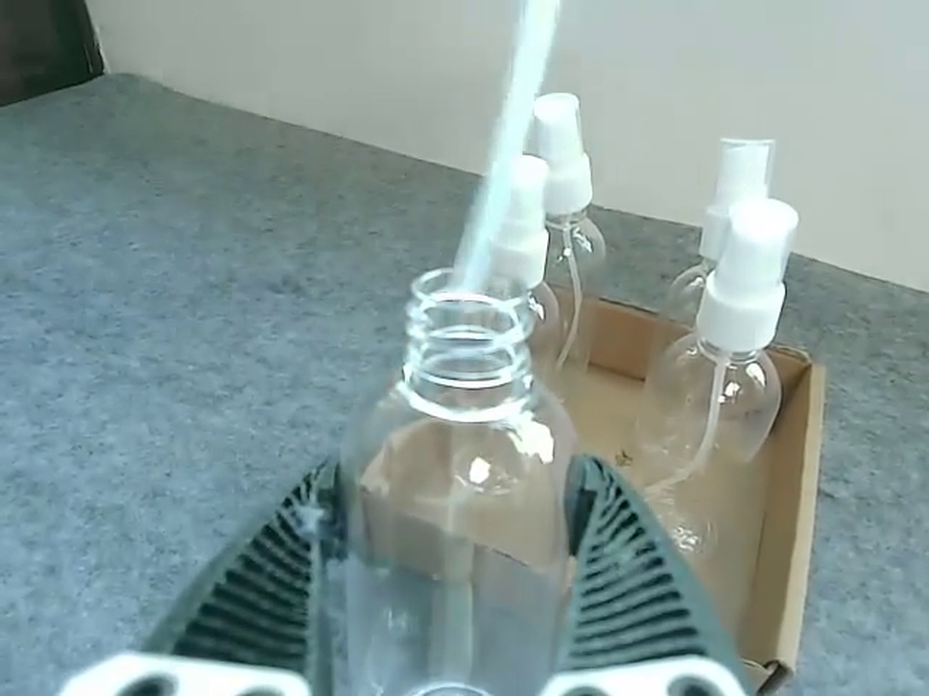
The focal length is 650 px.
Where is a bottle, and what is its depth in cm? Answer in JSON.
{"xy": [456, 460], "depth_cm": 10.1}
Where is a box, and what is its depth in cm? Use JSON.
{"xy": [759, 569], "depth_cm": 25.3}
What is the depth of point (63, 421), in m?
0.31
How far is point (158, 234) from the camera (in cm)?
44.2
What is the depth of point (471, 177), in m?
0.53
